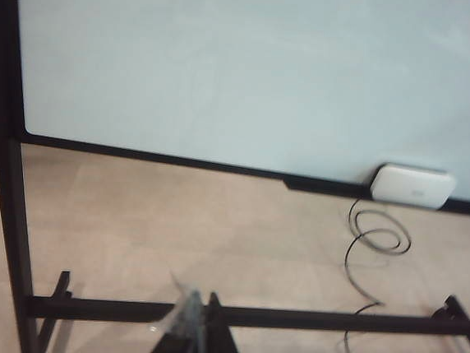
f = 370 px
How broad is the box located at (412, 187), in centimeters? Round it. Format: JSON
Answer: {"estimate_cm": 6}
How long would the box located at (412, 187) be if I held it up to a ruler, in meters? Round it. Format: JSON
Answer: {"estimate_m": 0.13}
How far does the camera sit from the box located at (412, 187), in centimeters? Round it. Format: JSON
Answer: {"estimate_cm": 58}
